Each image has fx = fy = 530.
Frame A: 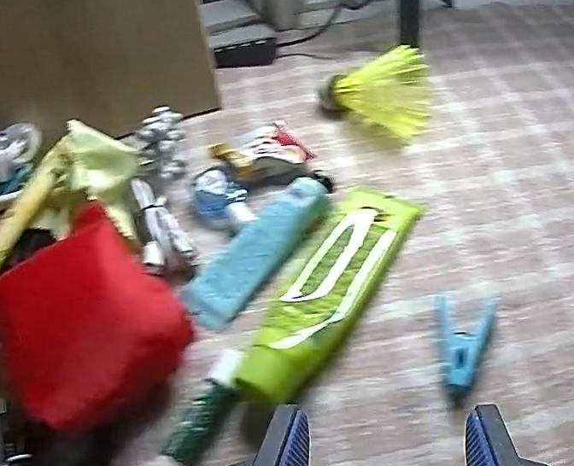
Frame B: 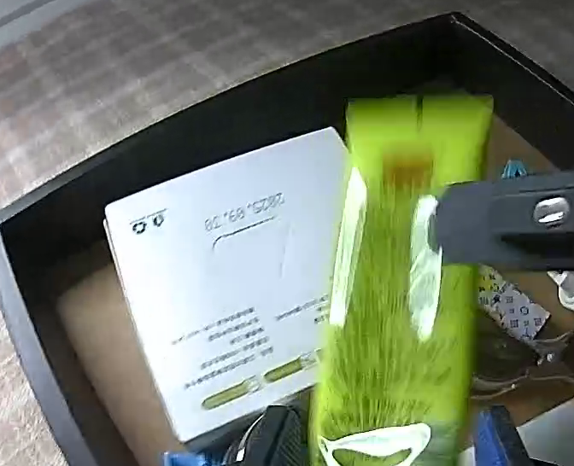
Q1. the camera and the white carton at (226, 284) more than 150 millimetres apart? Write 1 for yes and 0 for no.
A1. 1

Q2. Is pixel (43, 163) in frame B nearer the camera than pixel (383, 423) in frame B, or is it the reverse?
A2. Pixel (383, 423) in frame B

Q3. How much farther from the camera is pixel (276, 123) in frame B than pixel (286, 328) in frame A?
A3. 52 millimetres

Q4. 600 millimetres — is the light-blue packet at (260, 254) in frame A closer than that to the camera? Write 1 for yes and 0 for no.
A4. 1

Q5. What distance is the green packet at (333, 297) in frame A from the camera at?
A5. 267 millimetres

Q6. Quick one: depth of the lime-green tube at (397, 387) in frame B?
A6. 116 millimetres

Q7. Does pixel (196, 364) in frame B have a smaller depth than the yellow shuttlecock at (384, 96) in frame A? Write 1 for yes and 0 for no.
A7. 1

